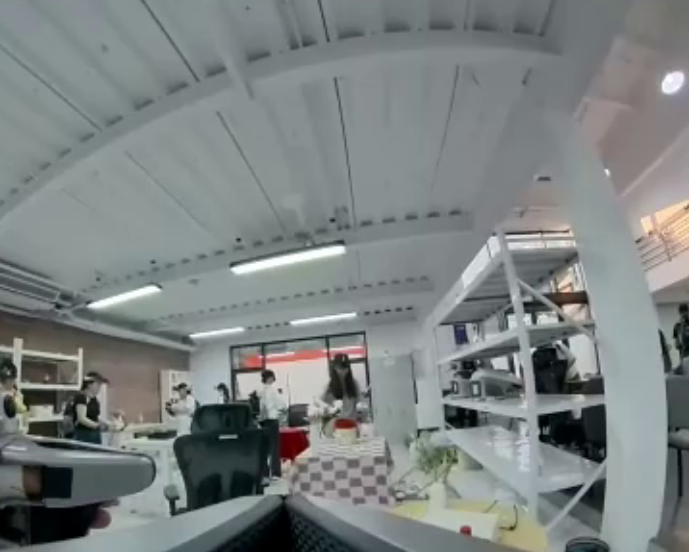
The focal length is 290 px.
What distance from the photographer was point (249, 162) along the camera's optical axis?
2146mm

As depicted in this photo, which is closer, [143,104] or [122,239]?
[143,104]

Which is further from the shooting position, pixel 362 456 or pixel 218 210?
pixel 218 210

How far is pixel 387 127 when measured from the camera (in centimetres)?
207.2

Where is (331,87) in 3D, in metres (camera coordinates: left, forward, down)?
(0.040, 1.718, -1.155)

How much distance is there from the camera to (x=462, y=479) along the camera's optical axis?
8.330 feet

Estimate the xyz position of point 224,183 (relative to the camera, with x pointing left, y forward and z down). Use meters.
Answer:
(0.951, 2.280, -0.793)

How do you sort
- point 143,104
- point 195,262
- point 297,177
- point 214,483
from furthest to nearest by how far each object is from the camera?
1. point 195,262
2. point 297,177
3. point 143,104
4. point 214,483

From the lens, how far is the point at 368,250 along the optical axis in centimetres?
382.6

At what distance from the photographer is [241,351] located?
16.097 feet

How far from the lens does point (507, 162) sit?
224.7cm

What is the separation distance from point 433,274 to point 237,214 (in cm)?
330.7

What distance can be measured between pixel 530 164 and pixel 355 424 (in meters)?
2.396

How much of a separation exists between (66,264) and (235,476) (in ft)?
10.989

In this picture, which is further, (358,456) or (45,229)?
(45,229)

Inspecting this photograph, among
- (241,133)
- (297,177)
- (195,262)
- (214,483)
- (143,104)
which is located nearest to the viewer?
(214,483)

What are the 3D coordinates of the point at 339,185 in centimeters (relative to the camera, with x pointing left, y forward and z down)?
(3.0, 258.9, -78.9)

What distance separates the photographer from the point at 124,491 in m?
0.118

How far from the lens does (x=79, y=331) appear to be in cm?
356.6

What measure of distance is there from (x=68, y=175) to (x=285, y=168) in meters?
1.576

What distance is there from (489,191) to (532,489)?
2379mm

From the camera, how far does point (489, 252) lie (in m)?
6.957

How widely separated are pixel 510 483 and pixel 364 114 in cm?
242.5
